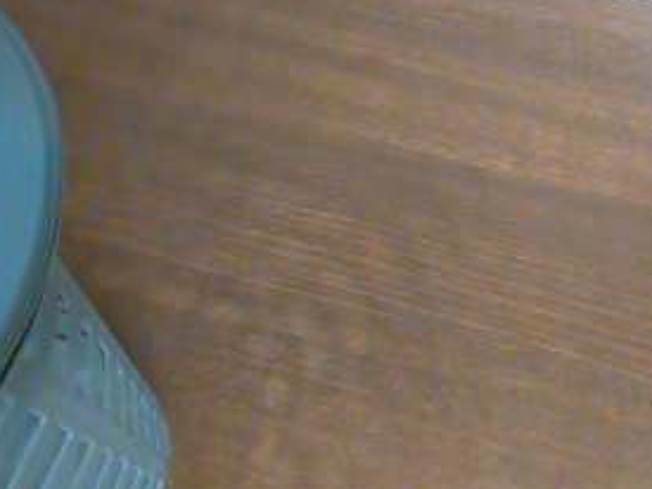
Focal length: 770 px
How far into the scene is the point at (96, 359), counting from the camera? 10.3 in
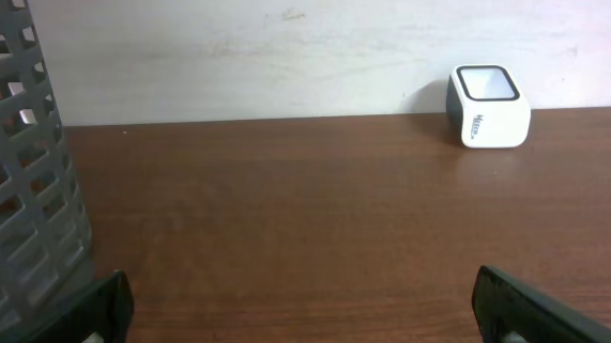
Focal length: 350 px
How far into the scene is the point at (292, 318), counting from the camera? 11.2 in
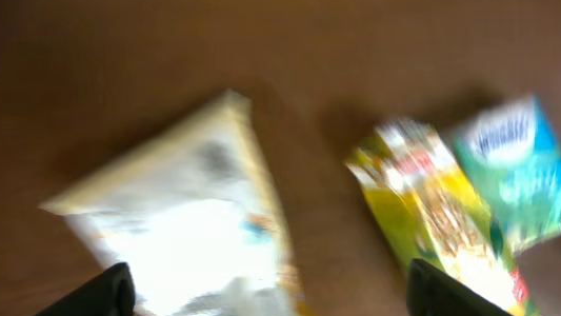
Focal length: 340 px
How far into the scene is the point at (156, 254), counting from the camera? 8.7 in
